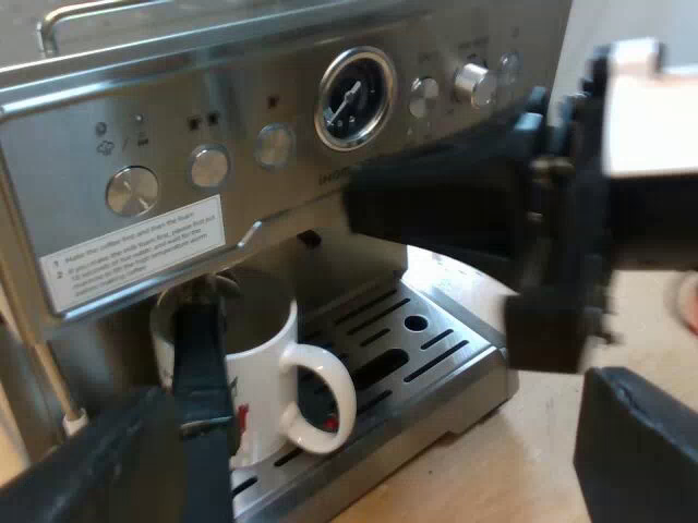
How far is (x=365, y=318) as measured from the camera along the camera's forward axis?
51.2 cm

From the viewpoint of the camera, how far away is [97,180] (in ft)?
0.731

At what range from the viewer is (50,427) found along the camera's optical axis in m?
0.402

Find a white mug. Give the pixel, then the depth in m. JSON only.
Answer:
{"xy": [267, 376], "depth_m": 0.362}

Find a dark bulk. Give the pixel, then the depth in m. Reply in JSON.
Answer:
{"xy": [469, 213], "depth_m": 0.212}

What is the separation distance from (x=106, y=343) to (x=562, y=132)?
286mm

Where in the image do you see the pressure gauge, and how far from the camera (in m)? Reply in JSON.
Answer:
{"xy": [354, 98], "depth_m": 0.287}

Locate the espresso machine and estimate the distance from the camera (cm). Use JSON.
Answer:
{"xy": [218, 131], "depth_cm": 24.5}

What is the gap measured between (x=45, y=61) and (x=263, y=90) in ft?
0.256

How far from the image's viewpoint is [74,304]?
0.789ft

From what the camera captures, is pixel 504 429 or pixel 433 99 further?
pixel 504 429

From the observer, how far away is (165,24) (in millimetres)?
221

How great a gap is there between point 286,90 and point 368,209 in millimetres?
61

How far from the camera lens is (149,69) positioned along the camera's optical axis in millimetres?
216

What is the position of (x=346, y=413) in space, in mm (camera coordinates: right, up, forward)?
(-7, -76, 370)

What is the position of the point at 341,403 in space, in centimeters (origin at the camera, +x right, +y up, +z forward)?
(-0.9, -6.9, 36.5)

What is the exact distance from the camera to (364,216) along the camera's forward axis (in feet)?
0.783

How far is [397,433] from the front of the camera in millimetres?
434

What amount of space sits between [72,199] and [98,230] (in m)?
0.016

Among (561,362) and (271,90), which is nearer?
(561,362)

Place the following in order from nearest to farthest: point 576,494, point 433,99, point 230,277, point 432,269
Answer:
point 433,99
point 230,277
point 576,494
point 432,269
